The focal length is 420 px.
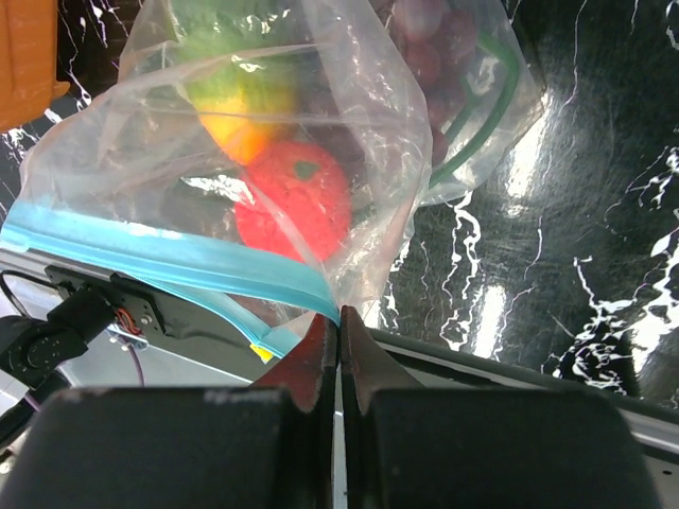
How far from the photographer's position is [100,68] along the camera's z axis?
34.2 centimetres

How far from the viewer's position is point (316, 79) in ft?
0.87

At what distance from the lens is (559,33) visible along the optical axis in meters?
0.21

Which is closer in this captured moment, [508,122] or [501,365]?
[508,122]

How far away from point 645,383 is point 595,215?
15.4cm

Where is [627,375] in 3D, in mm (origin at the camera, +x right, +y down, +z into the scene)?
(219, 90, 317)

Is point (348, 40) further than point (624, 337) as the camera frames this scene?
No

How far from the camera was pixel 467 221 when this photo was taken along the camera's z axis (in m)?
0.29

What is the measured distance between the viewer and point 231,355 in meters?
0.54

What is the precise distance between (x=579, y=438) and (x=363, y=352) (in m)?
0.07

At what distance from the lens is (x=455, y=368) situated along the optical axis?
390mm

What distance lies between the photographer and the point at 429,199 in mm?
294

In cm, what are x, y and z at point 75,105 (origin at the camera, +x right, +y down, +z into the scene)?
(-24.7, -14.2, 37.9)

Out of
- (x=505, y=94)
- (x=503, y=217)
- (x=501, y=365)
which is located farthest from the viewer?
(x=501, y=365)

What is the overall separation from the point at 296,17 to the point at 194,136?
9.8 cm

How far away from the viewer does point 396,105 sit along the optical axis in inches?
10.11

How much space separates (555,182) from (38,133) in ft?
1.58
